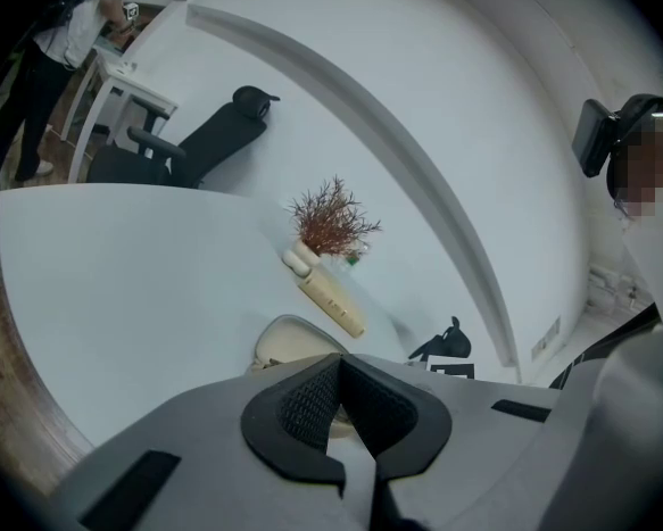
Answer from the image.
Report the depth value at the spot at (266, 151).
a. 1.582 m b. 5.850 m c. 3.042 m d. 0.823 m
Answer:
d
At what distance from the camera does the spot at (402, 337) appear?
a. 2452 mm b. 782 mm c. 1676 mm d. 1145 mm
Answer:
d
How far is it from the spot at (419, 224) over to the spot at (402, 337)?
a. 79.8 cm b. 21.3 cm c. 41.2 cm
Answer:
a
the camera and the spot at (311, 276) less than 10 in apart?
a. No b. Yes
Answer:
a
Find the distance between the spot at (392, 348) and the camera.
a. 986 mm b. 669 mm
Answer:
b
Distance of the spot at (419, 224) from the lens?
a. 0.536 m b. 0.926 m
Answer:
b
